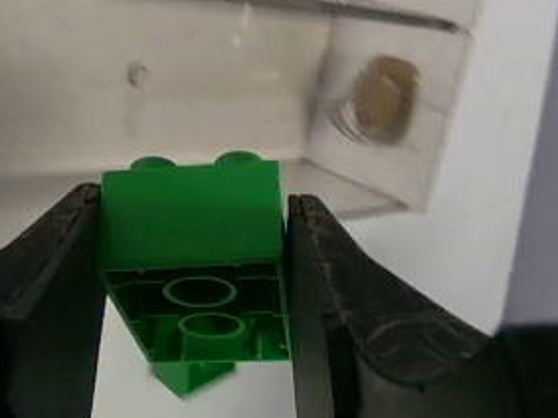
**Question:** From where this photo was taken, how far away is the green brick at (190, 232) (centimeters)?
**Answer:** Somewhere near 13.6 cm.

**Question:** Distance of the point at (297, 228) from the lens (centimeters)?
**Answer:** The camera is 12.3 cm from the point at (297, 228).

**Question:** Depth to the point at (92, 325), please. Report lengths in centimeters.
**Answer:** The point at (92, 325) sits about 12.6 cm away.

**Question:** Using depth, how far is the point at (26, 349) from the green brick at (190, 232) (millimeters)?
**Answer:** They're about 53 mm apart.

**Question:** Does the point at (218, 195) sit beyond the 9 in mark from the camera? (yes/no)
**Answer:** No.

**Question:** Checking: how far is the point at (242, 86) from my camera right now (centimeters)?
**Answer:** It's 32.1 cm away.

